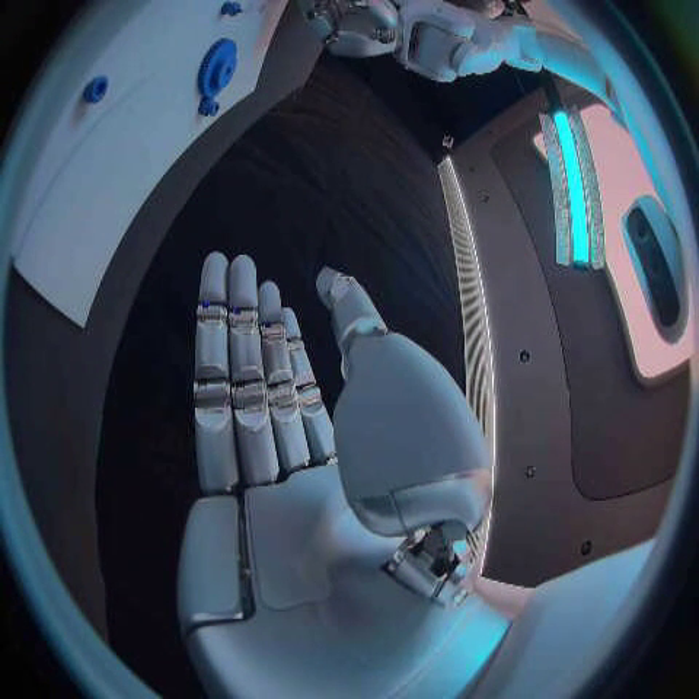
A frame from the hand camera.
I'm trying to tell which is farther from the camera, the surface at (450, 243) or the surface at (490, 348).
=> The surface at (450, 243) is further.
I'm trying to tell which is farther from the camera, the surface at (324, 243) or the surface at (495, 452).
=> The surface at (495, 452) is further.
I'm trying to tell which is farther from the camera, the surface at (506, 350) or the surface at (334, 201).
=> The surface at (506, 350) is further.
